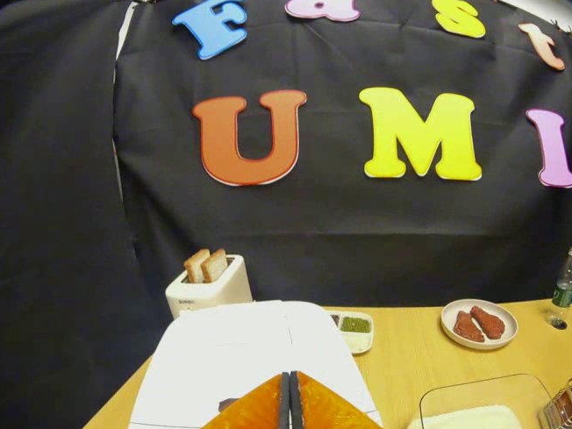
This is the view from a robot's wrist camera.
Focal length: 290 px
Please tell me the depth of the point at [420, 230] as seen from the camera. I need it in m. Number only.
0.736

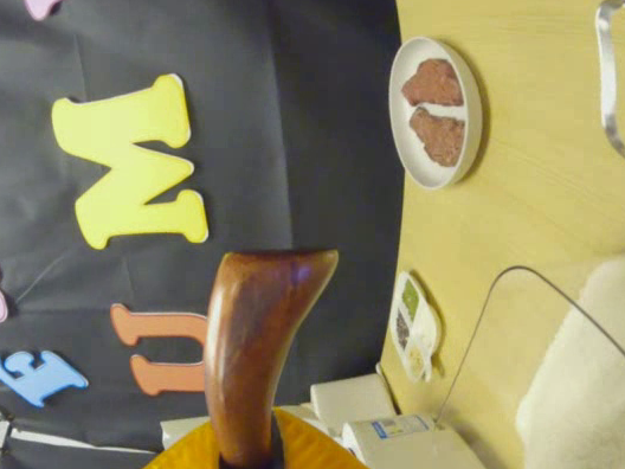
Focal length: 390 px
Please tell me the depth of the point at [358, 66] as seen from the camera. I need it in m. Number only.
0.610

